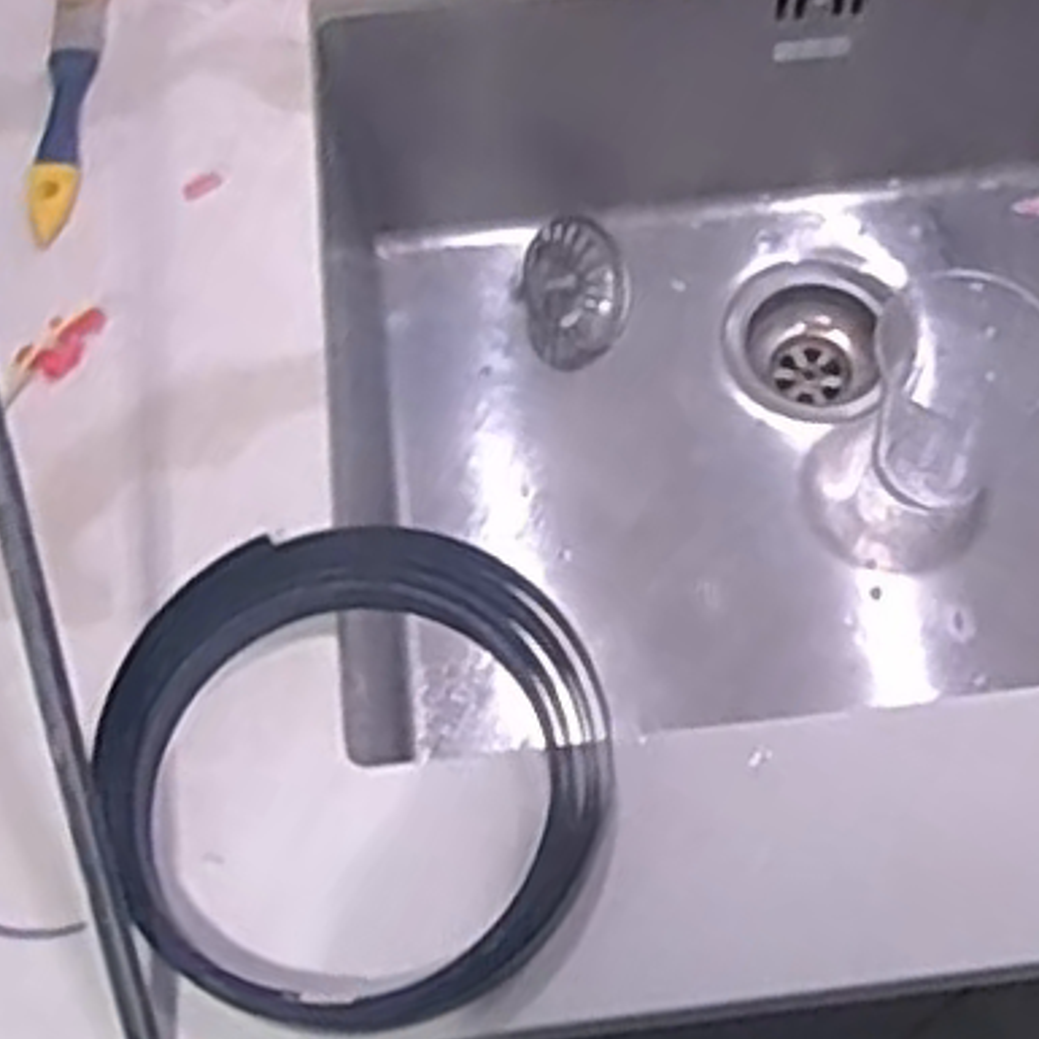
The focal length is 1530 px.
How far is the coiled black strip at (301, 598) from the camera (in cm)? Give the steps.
Edge pixels: (93, 781), (613, 781)
Actual size ≈ 19.9 cm
Size in the image = 613 - 93 = 520 px
Distance from the camera = focal length * actual size / size in the image = 1530 * 19.9 / 520 = 58.6 cm
